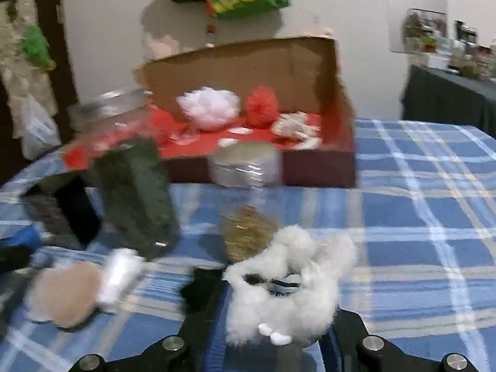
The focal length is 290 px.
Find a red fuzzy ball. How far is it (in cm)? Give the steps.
Position in the image: (261, 106)
Opposite edges: (246, 109), (278, 105)
Apparent size = √((278 - 246)² + (109 - 105)²) = 32 px
Real size ≈ 4.9 cm
Depth = focal length × real size / apparent size = 290 × 4.9 / 32 = 44.4 cm
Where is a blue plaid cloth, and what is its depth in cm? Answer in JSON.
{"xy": [476, 262], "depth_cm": 16.4}
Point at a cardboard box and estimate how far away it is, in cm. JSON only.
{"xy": [299, 68], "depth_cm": 43.2}
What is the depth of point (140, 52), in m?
1.196
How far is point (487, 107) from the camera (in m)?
0.528
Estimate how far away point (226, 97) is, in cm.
43.9
